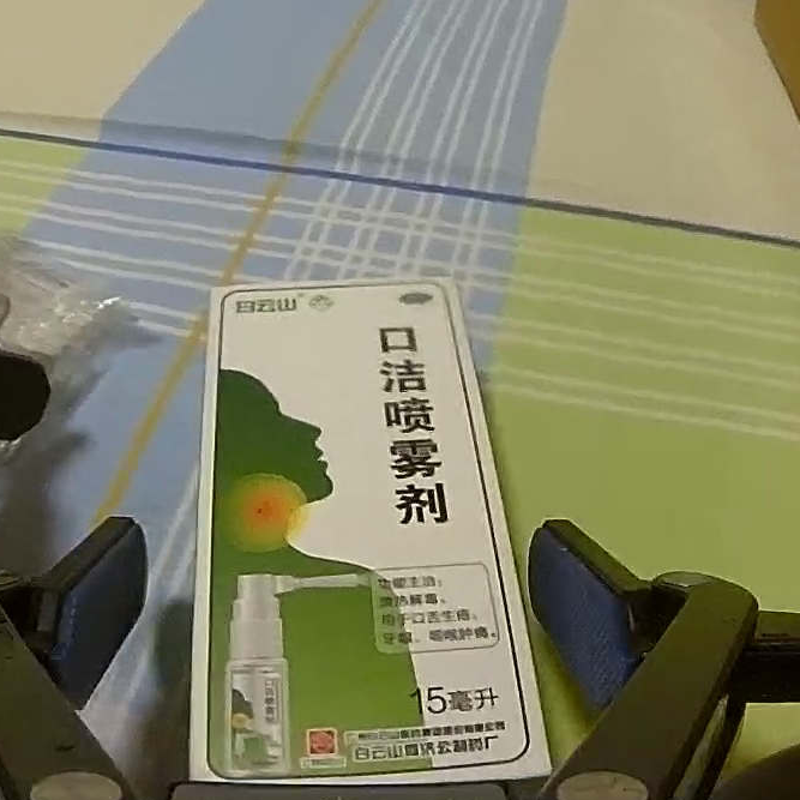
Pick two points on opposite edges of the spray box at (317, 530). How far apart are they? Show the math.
Real size ~ 5.3 cm
Opposite edges: (199, 530), (506, 530)
Apparent size = 506 - 199 = 307 px
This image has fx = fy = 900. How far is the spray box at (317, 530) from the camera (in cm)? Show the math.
Distance = focal length * real size / apparent size = 900 * 5.3 / 307 = 15.5 cm
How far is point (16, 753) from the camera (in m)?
0.062
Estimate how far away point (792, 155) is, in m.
0.281
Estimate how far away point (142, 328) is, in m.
0.235
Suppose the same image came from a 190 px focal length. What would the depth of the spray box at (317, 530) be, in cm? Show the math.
Distance = focal length * real size / apparent size = 190 * 5.3 / 307 = 3.3 cm
